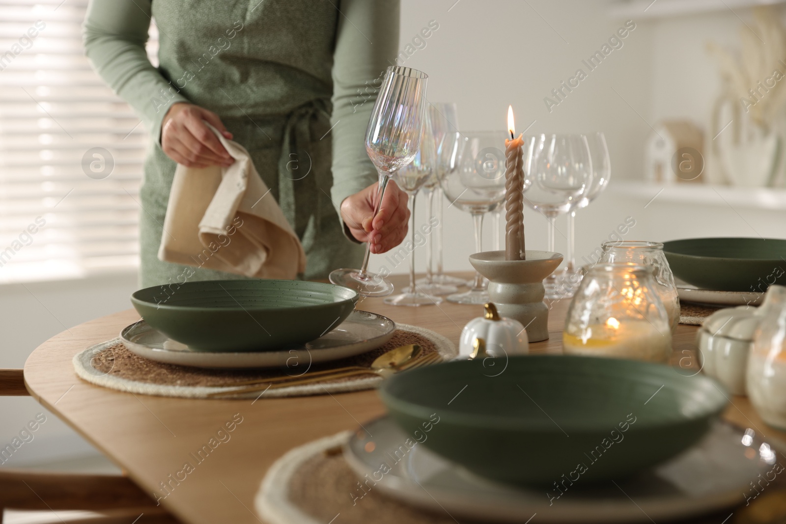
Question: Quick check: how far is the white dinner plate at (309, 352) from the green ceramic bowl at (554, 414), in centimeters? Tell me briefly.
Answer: About 29.8 cm.

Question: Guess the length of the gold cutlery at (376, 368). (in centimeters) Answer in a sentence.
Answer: I'd guess 21.1 cm.

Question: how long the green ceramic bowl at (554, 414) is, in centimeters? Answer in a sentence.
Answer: That's around 22.1 cm.

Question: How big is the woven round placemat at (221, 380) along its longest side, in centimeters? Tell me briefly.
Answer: around 34.2 cm

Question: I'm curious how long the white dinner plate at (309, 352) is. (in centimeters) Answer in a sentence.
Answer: It's 24.0 cm long.

